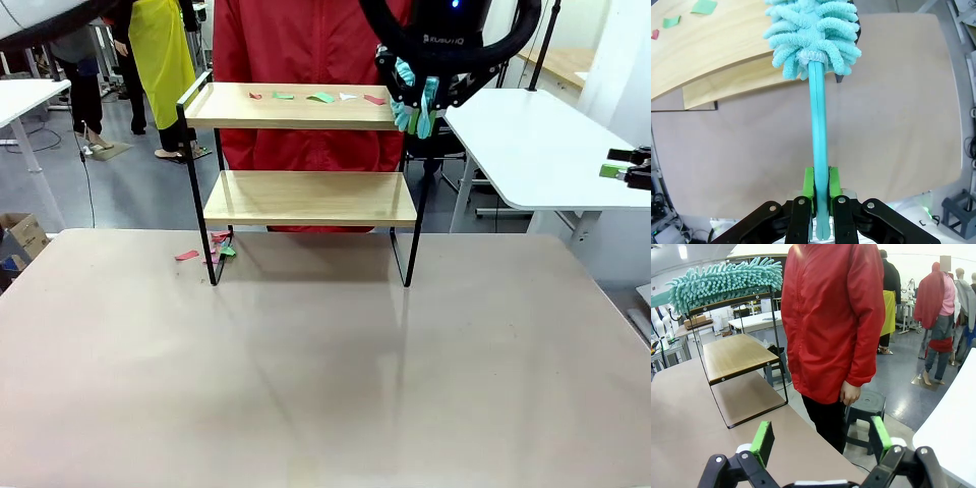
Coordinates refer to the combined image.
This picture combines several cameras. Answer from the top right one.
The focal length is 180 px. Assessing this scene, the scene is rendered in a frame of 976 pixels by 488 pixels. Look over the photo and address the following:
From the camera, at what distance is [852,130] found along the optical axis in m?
0.52

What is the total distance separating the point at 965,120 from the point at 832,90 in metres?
1.60

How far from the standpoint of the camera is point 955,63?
50.93 inches

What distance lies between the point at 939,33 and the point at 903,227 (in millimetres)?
662

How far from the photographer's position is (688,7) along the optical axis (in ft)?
0.60

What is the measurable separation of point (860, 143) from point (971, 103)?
160.3 cm

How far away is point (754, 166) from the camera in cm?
55.1

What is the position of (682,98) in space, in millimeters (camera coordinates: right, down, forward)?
(-499, -100, 552)

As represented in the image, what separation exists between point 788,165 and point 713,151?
0.27m

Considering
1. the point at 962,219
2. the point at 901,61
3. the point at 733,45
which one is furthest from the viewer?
the point at 962,219

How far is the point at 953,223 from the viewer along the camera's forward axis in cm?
130.6

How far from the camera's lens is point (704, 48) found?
18.5 cm

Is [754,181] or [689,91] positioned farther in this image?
[754,181]

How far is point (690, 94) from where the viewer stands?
380mm

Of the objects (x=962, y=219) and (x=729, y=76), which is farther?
(x=962, y=219)

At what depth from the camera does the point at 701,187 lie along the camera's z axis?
57.4cm

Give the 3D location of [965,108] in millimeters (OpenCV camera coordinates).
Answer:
(1416, -159, 1332)

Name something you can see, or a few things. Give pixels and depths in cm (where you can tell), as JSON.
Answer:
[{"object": "scraps", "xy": [704, 6]}, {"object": "duster handle", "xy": [819, 152], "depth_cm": 11.8}]
